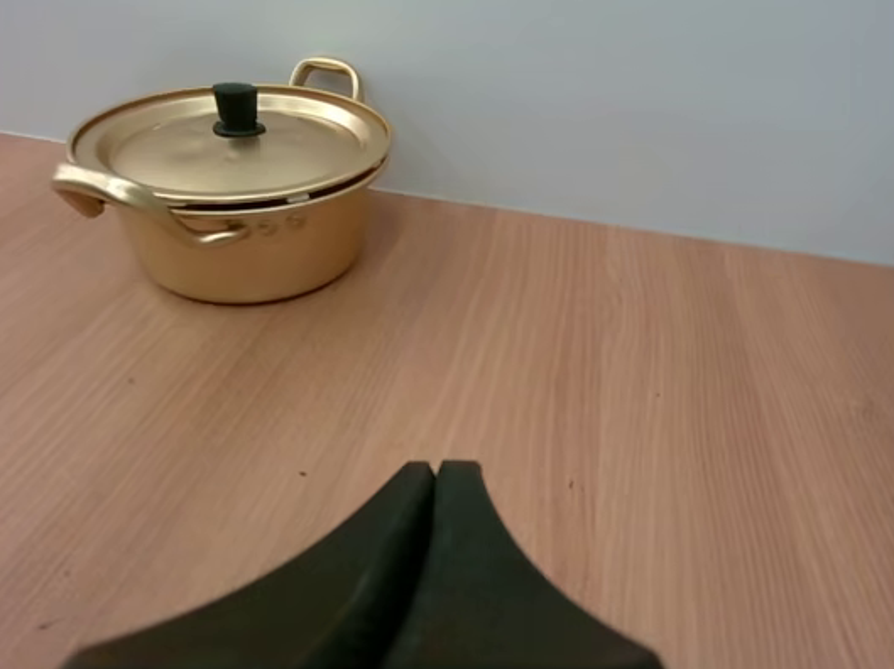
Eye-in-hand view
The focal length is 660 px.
Query: If x were measured leftward from the right edge, which of the gold lid and the image centre would have the higher x, the object or the centre?
[a] the object [b] the centre
Result: a
Query: Hit the gold lid from its right side, as seen in the image: would it move toward the picture's middle?
[a] no [b] yes
Result: a
